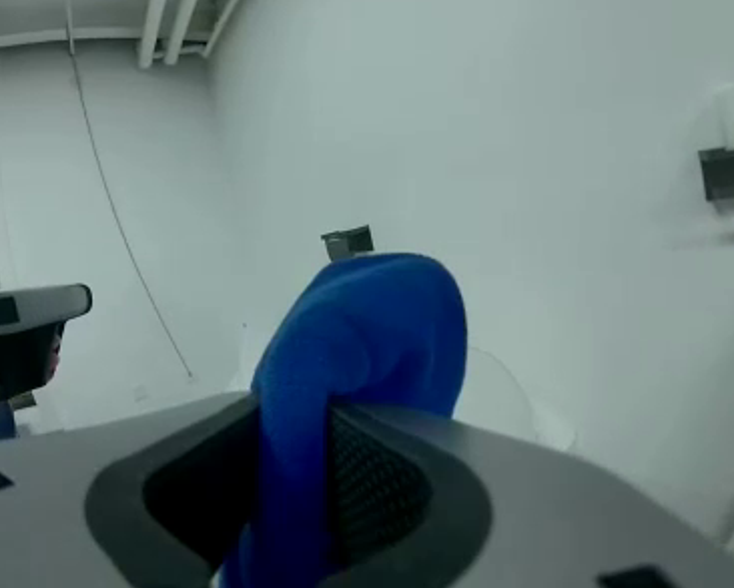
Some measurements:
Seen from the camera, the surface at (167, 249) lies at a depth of 1512 millimeters.
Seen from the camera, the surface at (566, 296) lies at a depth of 725 millimeters.
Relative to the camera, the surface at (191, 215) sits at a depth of 1589 millimeters.
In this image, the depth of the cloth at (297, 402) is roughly 99 millimeters.
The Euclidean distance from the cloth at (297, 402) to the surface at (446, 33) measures 950 millimeters.
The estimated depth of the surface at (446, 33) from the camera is 649 millimeters.
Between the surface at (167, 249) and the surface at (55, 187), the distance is 761 millimeters.
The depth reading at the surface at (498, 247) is 808 millimeters.
